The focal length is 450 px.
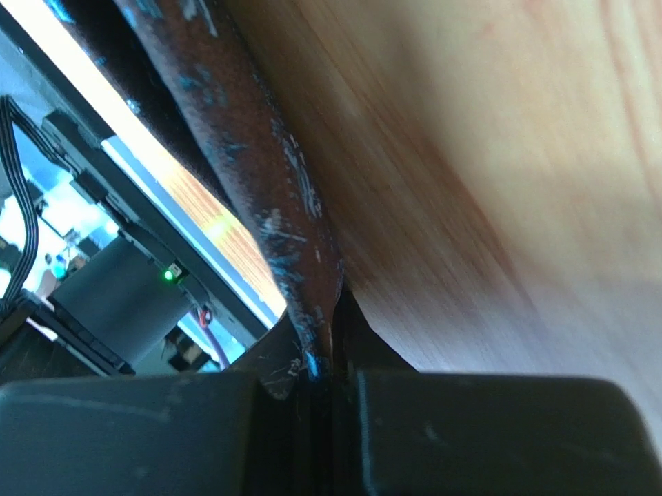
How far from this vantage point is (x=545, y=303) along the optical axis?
3.32 inches

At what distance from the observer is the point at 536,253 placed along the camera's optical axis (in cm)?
7.6

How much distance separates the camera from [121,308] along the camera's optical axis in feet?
0.775

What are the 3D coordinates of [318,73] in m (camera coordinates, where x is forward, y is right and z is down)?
(0.079, -0.002, -0.031)

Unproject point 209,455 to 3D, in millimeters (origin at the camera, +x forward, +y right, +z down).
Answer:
(31, -8, 15)

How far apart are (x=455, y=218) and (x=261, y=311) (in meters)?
0.205

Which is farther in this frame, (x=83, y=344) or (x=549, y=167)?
(x=83, y=344)

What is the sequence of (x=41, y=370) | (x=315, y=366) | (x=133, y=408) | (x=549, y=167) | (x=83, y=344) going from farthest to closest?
1. (x=83, y=344)
2. (x=41, y=370)
3. (x=315, y=366)
4. (x=549, y=167)
5. (x=133, y=408)

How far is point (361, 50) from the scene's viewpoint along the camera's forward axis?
6.9cm

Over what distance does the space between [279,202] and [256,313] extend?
0.667ft

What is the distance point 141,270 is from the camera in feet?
0.796

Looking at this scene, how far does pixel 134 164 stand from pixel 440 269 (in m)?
0.186

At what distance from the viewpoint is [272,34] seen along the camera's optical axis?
80 millimetres

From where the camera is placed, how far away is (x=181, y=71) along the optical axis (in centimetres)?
6.7

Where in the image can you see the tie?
(245, 135)

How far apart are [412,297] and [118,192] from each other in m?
0.182

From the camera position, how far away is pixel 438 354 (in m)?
0.136

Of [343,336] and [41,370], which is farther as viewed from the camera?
[41,370]
